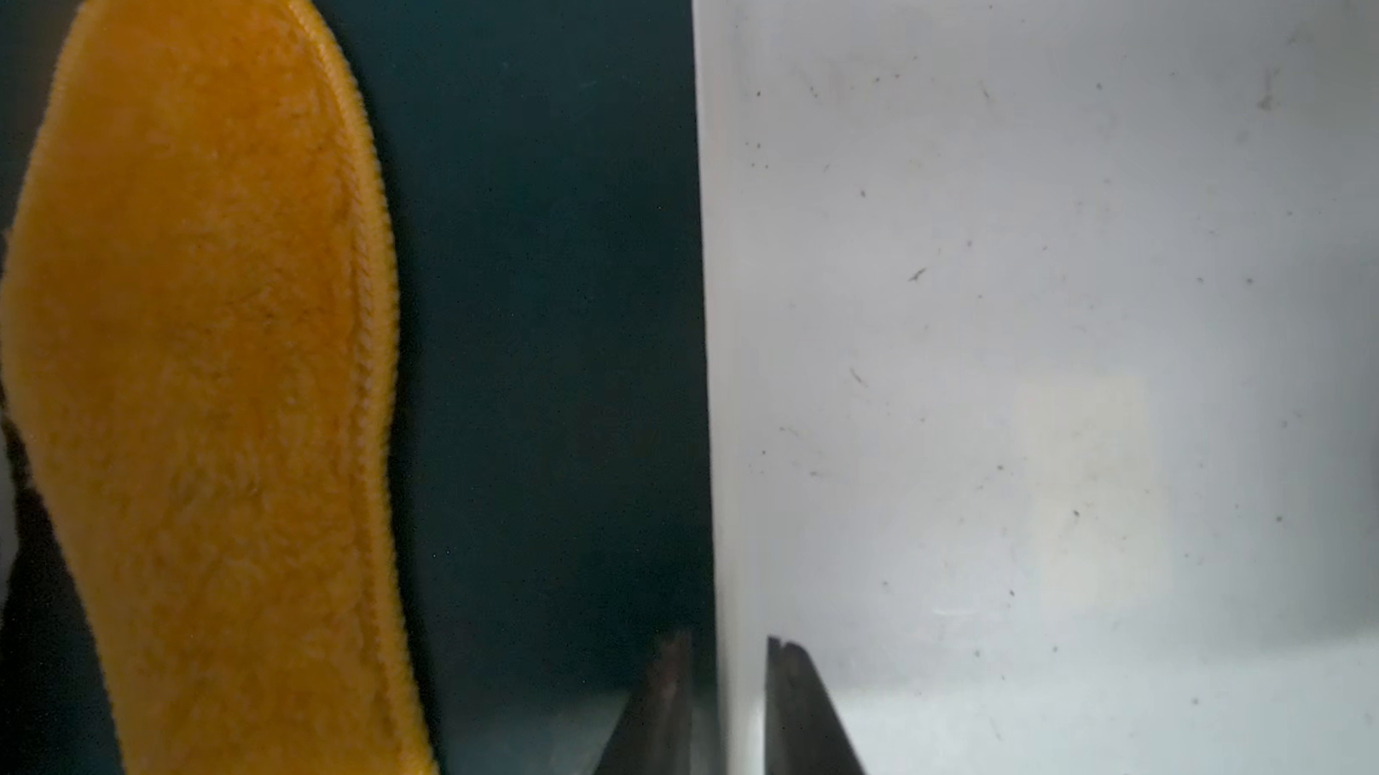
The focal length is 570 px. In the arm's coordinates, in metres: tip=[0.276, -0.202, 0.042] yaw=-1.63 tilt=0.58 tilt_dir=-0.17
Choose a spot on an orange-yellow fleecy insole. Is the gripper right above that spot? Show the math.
Orange-yellow fleecy insole: at (198, 298)
Where the gripper would land: (725, 615)
Gap right in the image ~ -0.110 m
Gap up in the image ~ 0.065 m
Image right, in the arm's axes = (cos(yaw), sin(yaw)) = (cos(-1.63), sin(-1.63)) = (-0.059, -0.998)
Image up, in the arm's axes = (-sin(yaw), cos(yaw)) = (0.998, -0.059)
Move = gap right * image right + gap up * image up = -0.110 * (-0.059, -0.998) + 0.065 * (0.998, -0.059) = (0.071, 0.106) m
New position = tip + move = (0.276, -0.202) + (0.071, 0.106) = (0.347, -0.096) m
Length of the move = sqrt(0.071**2 + 0.106**2) = 0.128 m
Lined up (within 0.02 m)? 0.128 >= 0.02, so no
